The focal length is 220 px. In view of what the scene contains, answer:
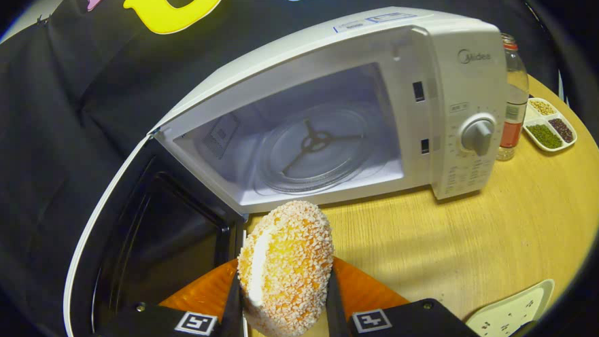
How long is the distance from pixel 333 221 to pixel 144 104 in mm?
712

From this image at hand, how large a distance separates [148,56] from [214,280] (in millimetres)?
735

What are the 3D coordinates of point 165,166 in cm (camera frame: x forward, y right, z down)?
(27.0, -19.1, -0.3)

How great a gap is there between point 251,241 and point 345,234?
0.20m

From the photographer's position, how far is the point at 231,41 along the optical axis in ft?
1.58

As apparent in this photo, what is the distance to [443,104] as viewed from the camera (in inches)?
6.06

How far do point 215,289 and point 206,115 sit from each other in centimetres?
20.7

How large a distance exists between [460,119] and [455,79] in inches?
1.85

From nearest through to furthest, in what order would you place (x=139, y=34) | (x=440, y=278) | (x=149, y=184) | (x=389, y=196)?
(x=440, y=278) < (x=149, y=184) < (x=389, y=196) < (x=139, y=34)

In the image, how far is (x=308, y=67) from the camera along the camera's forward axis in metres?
0.17

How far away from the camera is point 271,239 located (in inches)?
4.51

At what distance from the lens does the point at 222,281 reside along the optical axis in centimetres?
10.3

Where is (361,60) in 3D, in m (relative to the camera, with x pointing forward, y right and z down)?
(0.162, 0.055, -0.105)

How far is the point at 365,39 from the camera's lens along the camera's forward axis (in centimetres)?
14.6

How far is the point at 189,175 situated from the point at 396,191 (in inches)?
12.62

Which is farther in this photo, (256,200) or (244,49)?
(244,49)

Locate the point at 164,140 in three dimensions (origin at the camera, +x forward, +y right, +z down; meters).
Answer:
(0.265, -0.192, -0.047)

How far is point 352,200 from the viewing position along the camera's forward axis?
331mm

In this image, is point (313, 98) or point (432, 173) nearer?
point (432, 173)

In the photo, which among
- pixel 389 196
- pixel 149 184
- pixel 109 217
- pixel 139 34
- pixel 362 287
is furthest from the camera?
pixel 139 34

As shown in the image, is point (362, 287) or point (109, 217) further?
point (109, 217)

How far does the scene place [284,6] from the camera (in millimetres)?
411

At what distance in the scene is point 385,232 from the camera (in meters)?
0.27
